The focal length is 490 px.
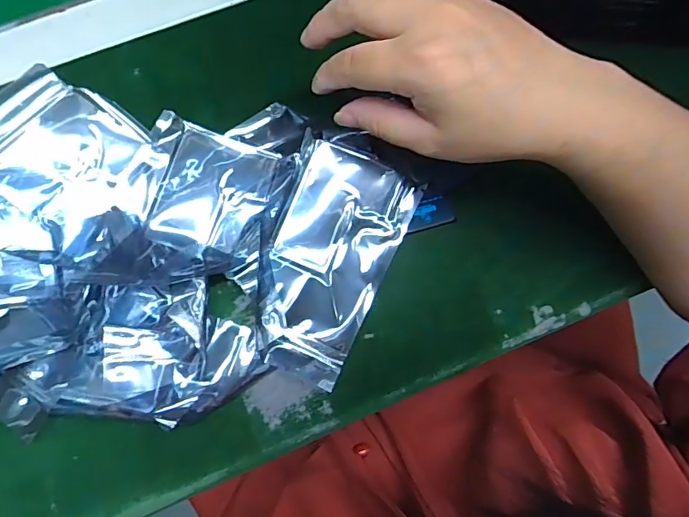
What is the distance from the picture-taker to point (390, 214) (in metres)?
0.31

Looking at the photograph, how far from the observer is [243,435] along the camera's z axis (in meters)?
0.29

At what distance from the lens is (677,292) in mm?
292

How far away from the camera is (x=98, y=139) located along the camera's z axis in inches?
11.18

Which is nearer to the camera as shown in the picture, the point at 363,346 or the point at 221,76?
the point at 363,346

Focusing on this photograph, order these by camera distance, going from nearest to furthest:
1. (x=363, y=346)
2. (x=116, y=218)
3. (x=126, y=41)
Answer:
(x=116, y=218) → (x=363, y=346) → (x=126, y=41)

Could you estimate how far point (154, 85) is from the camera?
0.34 m

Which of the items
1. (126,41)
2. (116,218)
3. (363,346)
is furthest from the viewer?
(126,41)

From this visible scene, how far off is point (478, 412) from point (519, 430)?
0.04m

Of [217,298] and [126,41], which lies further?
[126,41]

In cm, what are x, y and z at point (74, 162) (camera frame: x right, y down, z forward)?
(-15.5, -5.5, 27.6)

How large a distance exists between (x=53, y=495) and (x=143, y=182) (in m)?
0.19

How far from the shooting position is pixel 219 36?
0.35 metres

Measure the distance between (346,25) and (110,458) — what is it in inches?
10.87

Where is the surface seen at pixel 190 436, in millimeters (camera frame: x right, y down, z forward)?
(-93, 107, 291)

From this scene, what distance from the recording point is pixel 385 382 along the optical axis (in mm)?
302

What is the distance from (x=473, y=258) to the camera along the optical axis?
31.9 centimetres

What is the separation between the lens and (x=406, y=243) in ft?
1.04

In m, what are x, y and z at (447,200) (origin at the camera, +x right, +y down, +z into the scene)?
(0.067, -0.037, 0.316)

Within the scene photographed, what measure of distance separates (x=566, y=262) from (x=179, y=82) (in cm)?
28.8

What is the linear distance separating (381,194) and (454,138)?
0.280ft

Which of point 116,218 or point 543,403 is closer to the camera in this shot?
point 116,218

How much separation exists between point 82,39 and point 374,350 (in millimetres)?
294
